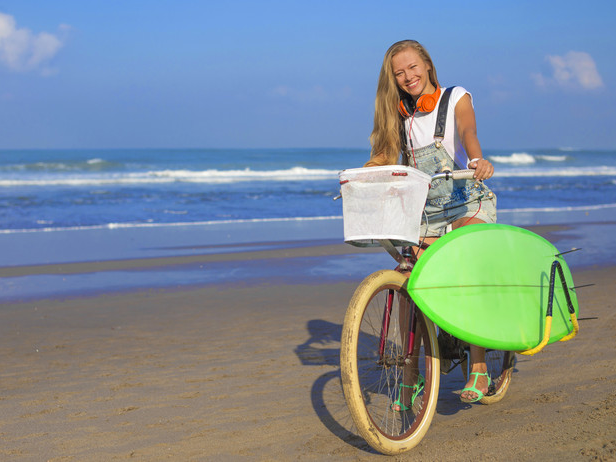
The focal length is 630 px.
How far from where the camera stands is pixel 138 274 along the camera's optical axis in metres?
8.31

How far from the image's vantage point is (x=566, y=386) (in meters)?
3.88

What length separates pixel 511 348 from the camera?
290 centimetres

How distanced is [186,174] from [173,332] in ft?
89.6

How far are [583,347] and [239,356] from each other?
2.63 metres

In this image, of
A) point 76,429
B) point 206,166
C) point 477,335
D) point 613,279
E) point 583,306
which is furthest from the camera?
point 206,166

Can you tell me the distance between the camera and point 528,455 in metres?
2.88

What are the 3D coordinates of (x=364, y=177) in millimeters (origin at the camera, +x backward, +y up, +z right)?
(-2697, 230, 243)

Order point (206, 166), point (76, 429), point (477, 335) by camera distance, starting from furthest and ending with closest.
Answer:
1. point (206, 166)
2. point (76, 429)
3. point (477, 335)

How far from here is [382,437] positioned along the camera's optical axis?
2.81 meters

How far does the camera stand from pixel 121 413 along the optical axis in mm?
3713

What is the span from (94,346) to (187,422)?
6.68 ft

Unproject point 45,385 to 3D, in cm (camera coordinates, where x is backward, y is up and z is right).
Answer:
(-428, -106, -179)

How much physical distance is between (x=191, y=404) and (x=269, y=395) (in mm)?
487

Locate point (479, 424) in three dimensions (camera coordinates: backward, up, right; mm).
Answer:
(-3311, -1023, 906)

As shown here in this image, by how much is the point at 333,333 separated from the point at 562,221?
986cm

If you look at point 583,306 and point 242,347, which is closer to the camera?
point 242,347

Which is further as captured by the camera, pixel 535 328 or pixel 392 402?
pixel 392 402

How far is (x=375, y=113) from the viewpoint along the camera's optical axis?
3.34 meters

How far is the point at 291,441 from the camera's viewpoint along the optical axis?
3.21 metres

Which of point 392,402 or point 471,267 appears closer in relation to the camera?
point 471,267

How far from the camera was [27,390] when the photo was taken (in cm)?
419

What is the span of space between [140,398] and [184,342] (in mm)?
1347
